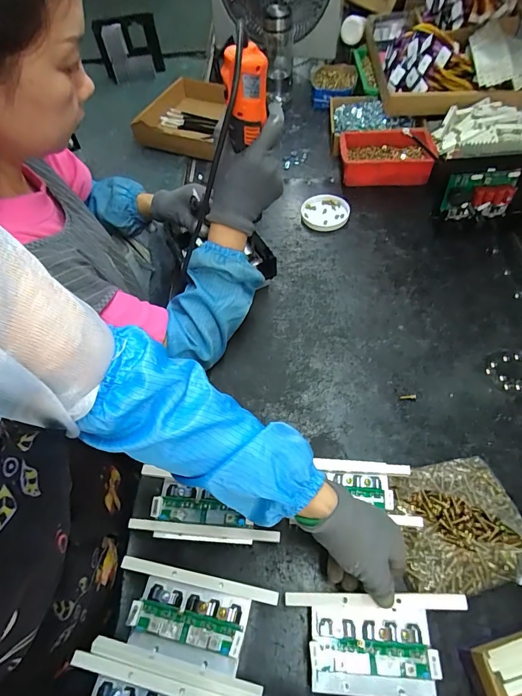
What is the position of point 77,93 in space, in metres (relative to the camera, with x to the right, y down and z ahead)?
(-0.201, -0.278, 0.436)

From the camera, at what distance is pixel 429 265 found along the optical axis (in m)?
0.748

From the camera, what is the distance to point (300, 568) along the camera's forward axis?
476 millimetres

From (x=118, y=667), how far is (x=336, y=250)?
0.712 meters

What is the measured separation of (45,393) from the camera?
10.30 inches

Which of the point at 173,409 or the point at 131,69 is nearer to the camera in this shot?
the point at 173,409

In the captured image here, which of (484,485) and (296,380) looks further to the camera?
(296,380)

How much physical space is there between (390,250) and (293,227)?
20.6 centimetres

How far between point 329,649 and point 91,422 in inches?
12.70

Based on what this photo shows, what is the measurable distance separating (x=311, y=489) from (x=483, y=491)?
10.48 inches

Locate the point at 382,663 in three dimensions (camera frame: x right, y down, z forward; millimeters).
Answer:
(119, 307, 376)

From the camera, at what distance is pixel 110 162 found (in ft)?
3.440

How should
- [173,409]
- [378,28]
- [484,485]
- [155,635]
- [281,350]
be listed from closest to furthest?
[173,409] → [155,635] → [484,485] → [281,350] → [378,28]

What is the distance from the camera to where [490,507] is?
467 millimetres

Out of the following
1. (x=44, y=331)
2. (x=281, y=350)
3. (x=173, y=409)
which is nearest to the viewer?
(x=44, y=331)

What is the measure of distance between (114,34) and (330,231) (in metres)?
0.952

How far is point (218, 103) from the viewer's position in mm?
1082

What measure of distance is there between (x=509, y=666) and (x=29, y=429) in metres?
0.503

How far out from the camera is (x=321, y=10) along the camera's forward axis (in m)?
1.117

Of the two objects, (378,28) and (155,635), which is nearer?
(155,635)

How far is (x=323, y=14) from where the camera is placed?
1.129m

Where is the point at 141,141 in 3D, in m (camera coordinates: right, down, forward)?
(-0.305, -0.529, 1.016)

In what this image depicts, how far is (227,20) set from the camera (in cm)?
113.9
